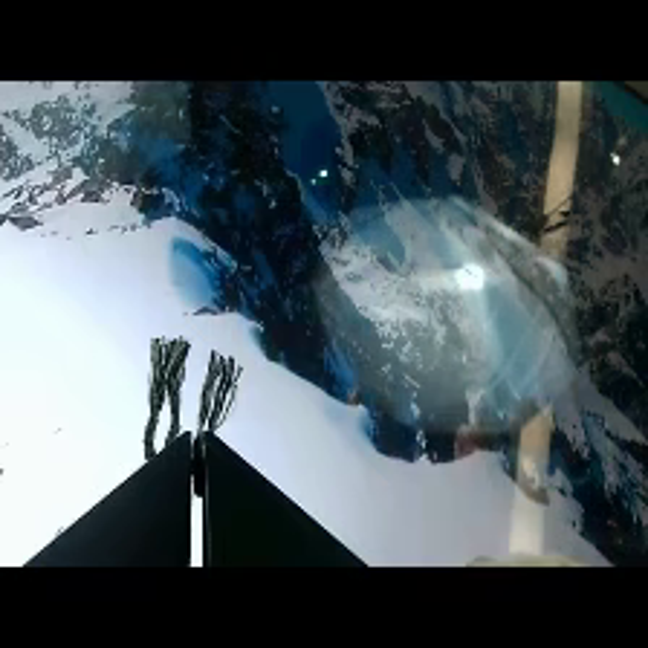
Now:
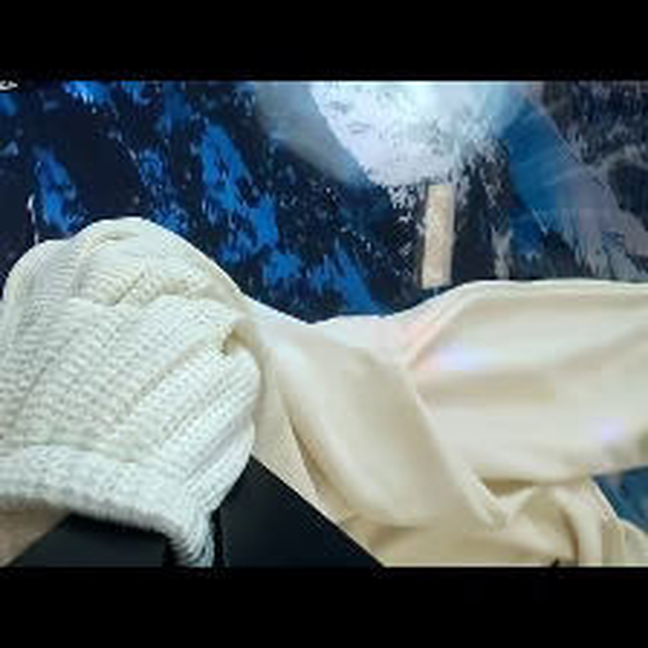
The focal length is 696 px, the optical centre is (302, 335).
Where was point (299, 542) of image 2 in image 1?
on the gripper
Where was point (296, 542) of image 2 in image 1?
on the gripper
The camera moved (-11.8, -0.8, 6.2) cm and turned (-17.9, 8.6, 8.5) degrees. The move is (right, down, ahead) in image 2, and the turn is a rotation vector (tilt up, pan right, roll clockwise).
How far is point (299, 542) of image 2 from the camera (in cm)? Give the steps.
In image 1: it moves with the camera, so can't triangulate
Depth by eye ≈ 10.7 cm
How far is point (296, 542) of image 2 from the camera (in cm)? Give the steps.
In image 1: it moves with the camera, so can't triangulate
Depth by eye ≈ 10.7 cm
